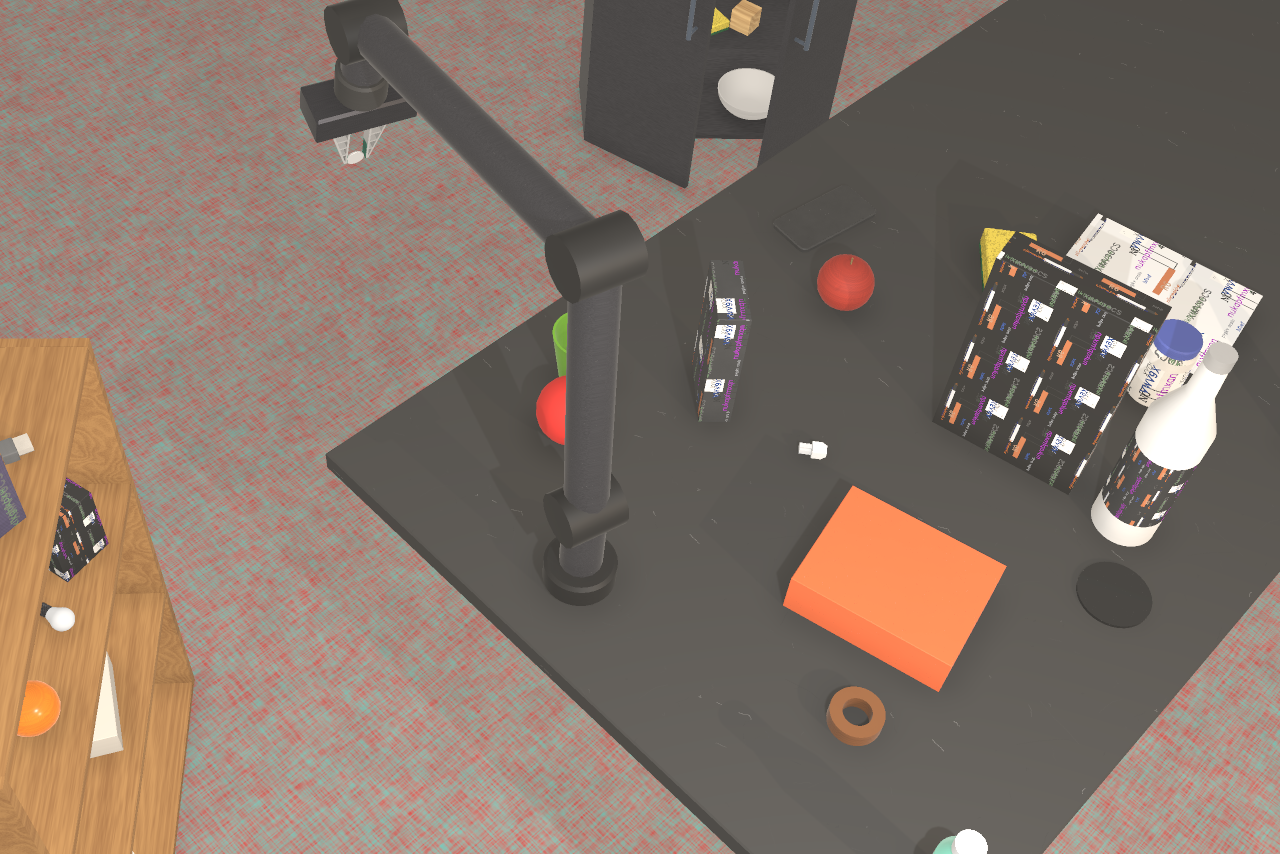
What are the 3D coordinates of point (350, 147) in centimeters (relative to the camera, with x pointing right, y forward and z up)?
(-66.1, 335.3, 63.8)

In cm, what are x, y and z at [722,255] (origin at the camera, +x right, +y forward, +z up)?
(11.0, 195.7, 22.9)

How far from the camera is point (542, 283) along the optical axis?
10.309ft

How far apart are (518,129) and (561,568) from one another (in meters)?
2.049

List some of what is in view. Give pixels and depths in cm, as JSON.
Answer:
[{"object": "box", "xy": [894, 587], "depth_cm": 158.5}]

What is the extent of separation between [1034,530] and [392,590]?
1304 mm

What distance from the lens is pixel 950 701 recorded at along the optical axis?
156.9cm

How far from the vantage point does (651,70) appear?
3177 millimetres

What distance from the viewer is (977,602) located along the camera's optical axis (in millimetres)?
1583

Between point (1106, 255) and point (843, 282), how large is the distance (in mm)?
393

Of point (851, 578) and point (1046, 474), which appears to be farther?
point (1046, 474)

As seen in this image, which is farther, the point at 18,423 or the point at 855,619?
the point at 18,423

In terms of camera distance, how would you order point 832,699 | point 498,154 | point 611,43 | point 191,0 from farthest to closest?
point 191,0
point 611,43
point 832,699
point 498,154

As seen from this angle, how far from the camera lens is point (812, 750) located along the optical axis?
59.81 inches

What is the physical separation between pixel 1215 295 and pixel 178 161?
7.443 ft

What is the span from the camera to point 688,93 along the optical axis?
316.4cm

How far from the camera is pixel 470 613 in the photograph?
2626 mm

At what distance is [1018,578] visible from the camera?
1675mm
